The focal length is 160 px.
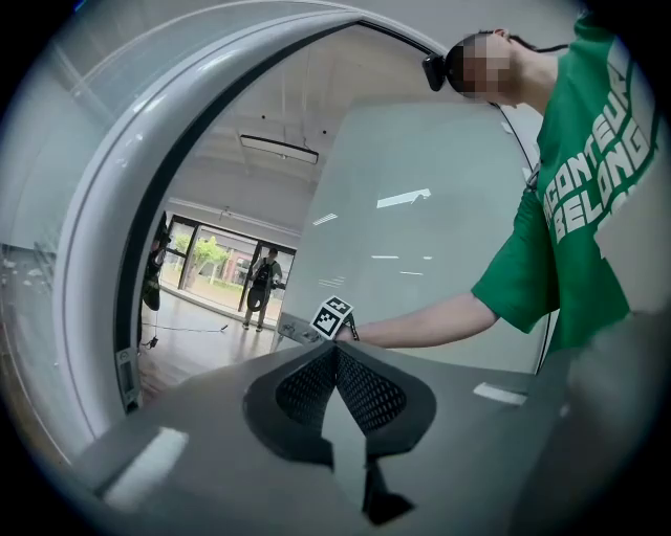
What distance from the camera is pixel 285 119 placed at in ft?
5.70

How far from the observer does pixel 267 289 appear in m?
2.77

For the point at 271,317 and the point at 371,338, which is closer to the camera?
the point at 371,338

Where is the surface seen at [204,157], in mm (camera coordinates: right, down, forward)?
(-2853, -2330, 2473)

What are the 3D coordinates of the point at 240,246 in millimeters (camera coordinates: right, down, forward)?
(-2003, -358, 3048)

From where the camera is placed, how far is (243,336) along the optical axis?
6.805 feet

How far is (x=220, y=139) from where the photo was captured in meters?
2.06

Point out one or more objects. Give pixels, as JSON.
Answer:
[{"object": "door", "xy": [419, 230]}]

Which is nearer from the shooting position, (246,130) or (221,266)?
(246,130)

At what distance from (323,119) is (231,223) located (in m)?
2.56

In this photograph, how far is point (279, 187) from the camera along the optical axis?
2952mm

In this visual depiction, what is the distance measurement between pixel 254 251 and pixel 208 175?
196.7 cm

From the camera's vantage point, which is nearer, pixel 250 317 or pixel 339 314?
pixel 339 314

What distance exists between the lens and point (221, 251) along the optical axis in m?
2.93

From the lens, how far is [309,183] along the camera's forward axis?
3120 millimetres

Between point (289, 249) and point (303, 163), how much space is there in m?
1.70

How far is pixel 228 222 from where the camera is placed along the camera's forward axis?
284.1 centimetres

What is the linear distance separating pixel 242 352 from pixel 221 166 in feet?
11.62
